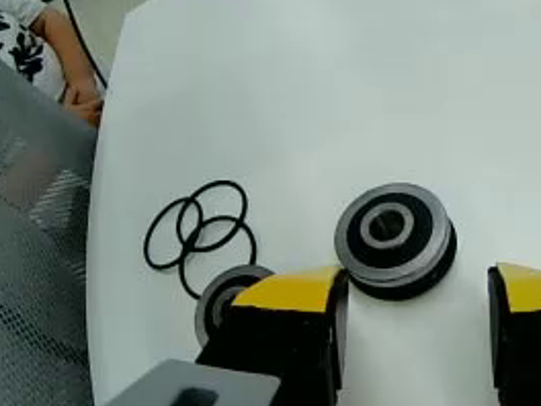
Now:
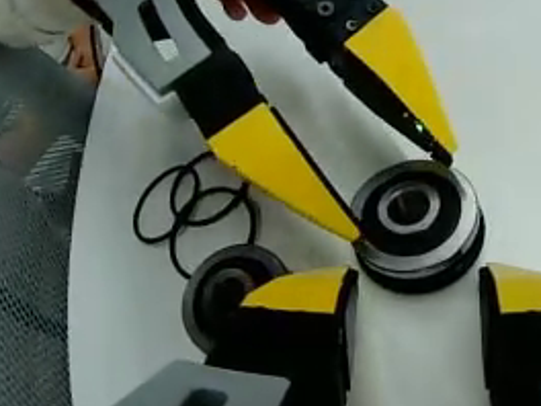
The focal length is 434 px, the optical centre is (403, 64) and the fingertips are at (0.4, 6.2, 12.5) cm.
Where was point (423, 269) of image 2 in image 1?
[401, 278]
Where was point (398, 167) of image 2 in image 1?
[378, 189]
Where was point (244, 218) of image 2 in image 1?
[245, 242]
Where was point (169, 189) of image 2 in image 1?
[174, 219]
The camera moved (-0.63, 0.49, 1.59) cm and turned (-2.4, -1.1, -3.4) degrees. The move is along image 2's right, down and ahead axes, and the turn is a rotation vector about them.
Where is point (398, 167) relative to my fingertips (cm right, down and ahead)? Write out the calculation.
Match in image 1: (378, 189)
Lens distortion: too large to triangulate
Estimated depth ≈ 13.8 cm
Right of the camera = (x - centre x) · depth / focal length = (398 - 403) · 13.8 / 434 = -0.2 cm
Down from the camera = (y - centre y) · depth / focal length = (167 - 64) · 13.8 / 434 = 3.3 cm
From the fingertips = (right, down, depth) - fingertips = (-0.2, 3.3, 13.8) - (0.4, 6.2, 12.5) = (-0.6, -2.9, 1.3) cm
Is that point where the fingertips would close? no
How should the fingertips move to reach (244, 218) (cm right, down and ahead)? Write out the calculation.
Match in image 1: (245, 242)
Lens distortion: too large to triangulate
Estimated depth ≈ 15.9 cm
Right of the camera ≈ -6.4 cm
Down from the camera ≈ 6.2 cm
From the fingertips = (right, down, depth) - fingertips = (-6.4, 6.2, 15.9) - (0.4, 6.2, 12.5) = (-6.8, 0.0, 3.4) cm
Is that point where the fingertips would close? no
